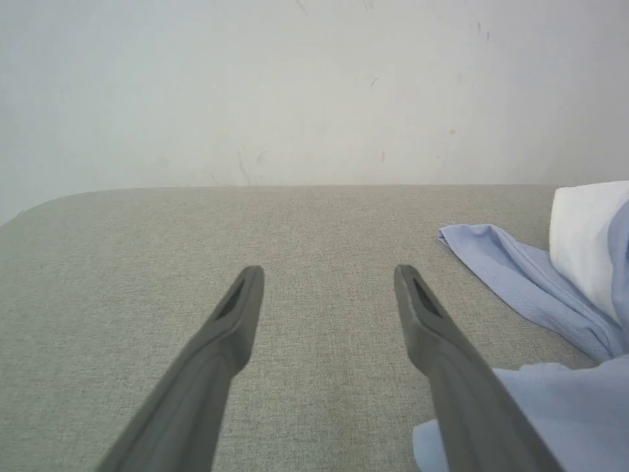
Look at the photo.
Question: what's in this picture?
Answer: Two grey gripper fingers reach over a mostly bare greyish-tan surface, with light blue and white fabric on the right and a pale, marked wall behind.

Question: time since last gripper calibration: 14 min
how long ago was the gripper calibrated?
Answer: 14 minutes ago

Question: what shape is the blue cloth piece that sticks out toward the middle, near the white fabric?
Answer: It's a long, narrow strip running diagonally.

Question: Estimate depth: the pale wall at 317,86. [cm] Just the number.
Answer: 55.1

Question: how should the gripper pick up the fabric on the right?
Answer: Pinch a loose edge or fold gently and lift slowly, since it's soft and may drag the rest along.

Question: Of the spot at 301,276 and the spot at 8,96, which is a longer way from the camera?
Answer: spot at 8,96

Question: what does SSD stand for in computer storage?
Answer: solid-state drive

